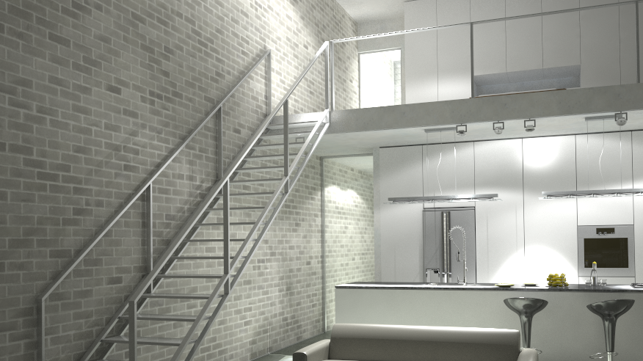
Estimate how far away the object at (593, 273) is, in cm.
770.9
